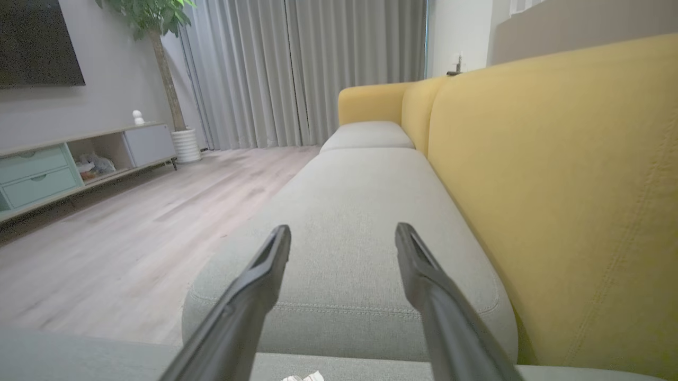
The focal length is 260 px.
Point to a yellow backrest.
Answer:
(556, 184)

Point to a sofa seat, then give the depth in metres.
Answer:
(349, 238), 0.503 metres

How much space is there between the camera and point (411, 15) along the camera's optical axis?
275.8cm

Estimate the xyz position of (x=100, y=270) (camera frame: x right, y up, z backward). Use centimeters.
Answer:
(-105.1, -25.8, -111.3)

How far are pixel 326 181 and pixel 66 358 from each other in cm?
66.3

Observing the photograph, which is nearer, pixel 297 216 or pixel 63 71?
pixel 297 216

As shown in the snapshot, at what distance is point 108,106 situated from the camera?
7.424 ft

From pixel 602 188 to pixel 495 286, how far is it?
0.194 m

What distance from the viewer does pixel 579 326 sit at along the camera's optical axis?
0.334 m

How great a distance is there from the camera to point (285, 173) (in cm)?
228.8

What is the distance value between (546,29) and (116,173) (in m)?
2.823

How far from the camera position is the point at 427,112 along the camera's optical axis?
128.3cm

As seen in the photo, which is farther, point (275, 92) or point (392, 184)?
point (275, 92)

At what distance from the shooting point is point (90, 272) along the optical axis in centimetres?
109.7

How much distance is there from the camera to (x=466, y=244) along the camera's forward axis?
49.3 centimetres

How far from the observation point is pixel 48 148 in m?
1.576

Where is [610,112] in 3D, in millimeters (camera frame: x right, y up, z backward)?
(310, 113, -283)

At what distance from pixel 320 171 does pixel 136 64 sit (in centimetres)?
284.8
